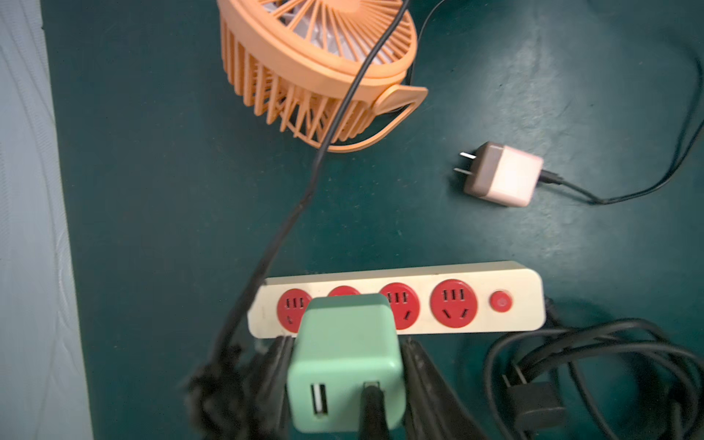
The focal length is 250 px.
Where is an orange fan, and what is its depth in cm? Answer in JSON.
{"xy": [297, 46], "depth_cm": 12.7}
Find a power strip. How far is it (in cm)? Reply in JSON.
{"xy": [482, 297], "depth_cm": 19.7}
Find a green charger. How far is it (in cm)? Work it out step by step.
Location: (345, 356)
Edge pixels: (289, 368), (402, 360)
Apparent size = √((402 - 289)² + (368 - 360)²) = 113 px
Actual size ≈ 3.6 cm
Distance from the camera = focal length · actual size / apparent size = 250 · 3.6 / 113 = 8.0 cm
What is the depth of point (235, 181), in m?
0.26
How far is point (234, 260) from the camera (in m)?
0.26
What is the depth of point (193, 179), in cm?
26.5
